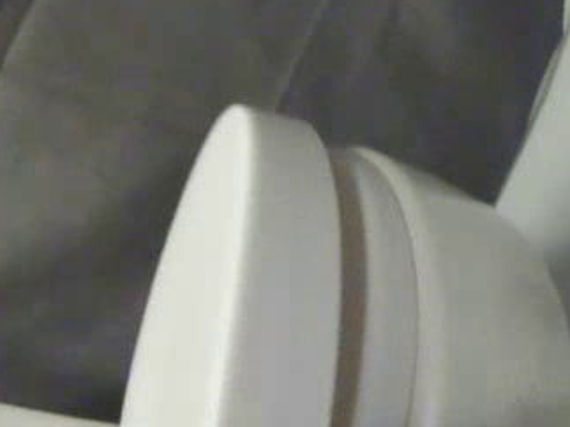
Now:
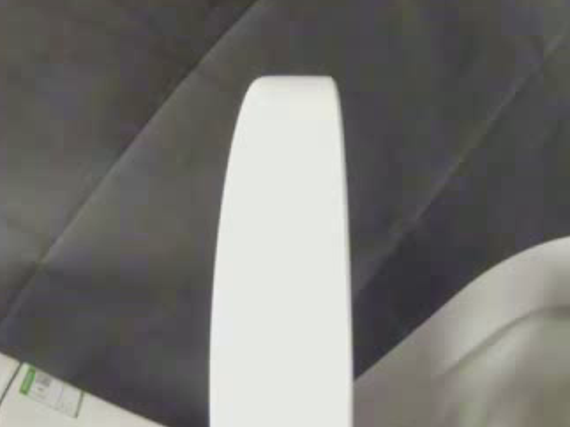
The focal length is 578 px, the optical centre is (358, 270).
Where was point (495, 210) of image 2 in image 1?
[346, 123]
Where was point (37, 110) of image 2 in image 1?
out of view
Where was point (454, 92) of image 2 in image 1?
[263, 13]
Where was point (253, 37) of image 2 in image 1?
[46, 26]
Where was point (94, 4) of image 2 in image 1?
out of view
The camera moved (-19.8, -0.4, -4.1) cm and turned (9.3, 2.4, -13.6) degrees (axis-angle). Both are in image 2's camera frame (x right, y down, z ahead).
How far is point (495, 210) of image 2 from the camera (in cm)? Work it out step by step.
Match in image 1: (346, 123)
Lens distortion: too large to triangulate
Depth by eye ≈ 78.5 cm
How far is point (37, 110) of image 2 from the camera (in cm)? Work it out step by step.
Match in image 1: out of view, so can't triangulate
Depth by eye ≈ 57.7 cm
